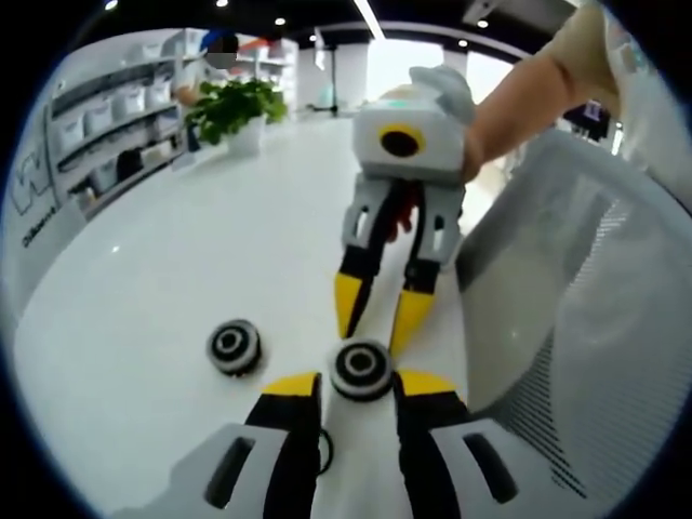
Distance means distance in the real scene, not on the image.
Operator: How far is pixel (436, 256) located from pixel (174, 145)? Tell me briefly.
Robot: Estimated: 112.8 inches.
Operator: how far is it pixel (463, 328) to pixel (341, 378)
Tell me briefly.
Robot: About 4.4 inches, straight-line.
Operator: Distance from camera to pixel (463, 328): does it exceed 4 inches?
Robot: yes
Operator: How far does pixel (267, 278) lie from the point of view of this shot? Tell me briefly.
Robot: Looks like 8.6 inches.
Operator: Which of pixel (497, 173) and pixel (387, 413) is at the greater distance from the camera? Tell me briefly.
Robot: Pixel (497, 173) lies farther out.
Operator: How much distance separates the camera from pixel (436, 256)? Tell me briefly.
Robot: Around 5.7 inches.
